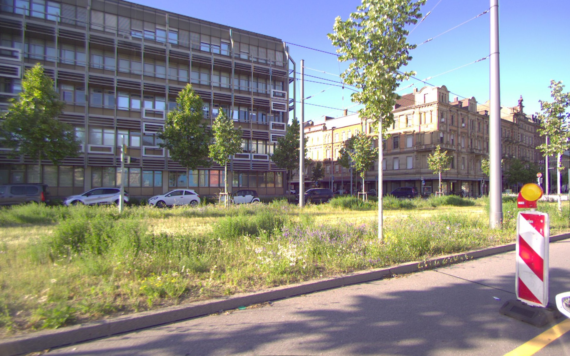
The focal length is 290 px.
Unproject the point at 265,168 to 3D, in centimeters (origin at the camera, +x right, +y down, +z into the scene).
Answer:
(-288, -155, 3905)

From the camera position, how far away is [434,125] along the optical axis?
51.6 m

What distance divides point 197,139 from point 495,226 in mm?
22577

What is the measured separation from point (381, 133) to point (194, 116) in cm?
2226

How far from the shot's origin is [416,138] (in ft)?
178

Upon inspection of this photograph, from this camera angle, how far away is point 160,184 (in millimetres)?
33480

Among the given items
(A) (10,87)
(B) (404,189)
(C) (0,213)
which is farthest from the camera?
(B) (404,189)

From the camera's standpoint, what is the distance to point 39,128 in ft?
67.3

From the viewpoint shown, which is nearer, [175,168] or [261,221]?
[261,221]

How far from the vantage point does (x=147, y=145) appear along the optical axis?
33.2 m

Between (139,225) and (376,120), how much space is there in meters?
5.66

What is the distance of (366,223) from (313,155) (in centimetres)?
6808

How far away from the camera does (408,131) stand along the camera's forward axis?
55814 millimetres

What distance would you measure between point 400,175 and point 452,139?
11.5 meters

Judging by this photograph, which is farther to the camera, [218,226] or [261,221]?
[261,221]

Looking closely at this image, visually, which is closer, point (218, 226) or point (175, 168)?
point (218, 226)

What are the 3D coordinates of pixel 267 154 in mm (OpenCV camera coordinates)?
(-2511, -3271, 38165)

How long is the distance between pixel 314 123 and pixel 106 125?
173 feet

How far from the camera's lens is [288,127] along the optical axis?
31.6 m

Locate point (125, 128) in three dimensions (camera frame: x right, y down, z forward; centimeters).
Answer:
(-1784, -552, 3232)

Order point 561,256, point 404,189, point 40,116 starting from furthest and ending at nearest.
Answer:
1. point 404,189
2. point 40,116
3. point 561,256

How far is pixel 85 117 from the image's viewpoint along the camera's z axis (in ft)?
96.8

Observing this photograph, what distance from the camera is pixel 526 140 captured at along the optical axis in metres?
78.4
